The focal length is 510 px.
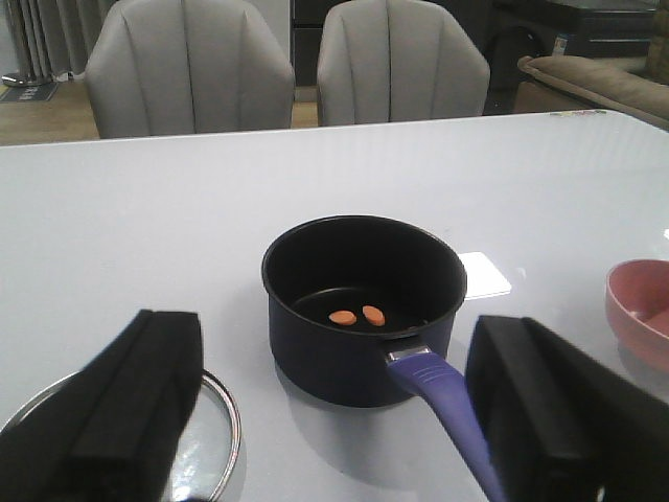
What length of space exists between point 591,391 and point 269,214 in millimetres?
609

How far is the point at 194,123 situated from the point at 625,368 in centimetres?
117.9

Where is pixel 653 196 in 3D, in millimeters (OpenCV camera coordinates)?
(474, -47, 769)

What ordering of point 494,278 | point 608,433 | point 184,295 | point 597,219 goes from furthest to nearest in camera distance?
point 597,219 → point 494,278 → point 184,295 → point 608,433

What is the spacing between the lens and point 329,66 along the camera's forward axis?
50.74 inches

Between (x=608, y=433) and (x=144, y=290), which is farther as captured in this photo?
(x=144, y=290)

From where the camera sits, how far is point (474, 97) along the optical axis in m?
1.388

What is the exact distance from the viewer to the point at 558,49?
1987mm

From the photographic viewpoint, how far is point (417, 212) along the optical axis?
2.281 ft

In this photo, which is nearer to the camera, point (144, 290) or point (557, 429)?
point (557, 429)

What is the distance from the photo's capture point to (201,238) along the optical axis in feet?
2.021

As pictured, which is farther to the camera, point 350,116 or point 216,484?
point 350,116

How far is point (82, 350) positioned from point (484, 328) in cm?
44.2

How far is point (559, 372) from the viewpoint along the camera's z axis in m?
0.086

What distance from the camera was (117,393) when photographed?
80mm

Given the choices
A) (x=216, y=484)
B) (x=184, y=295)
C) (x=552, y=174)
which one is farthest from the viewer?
(x=552, y=174)

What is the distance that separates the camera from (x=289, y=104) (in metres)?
1.301

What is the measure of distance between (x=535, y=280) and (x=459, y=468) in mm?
264

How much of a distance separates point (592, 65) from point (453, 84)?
631 millimetres

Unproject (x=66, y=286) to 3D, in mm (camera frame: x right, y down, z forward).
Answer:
(-276, 60, 530)

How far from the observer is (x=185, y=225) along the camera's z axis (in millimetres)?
641

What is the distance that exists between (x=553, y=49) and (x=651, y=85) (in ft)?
1.813

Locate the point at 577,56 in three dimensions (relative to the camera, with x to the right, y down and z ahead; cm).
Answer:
(85.8, -60.5, 183.3)
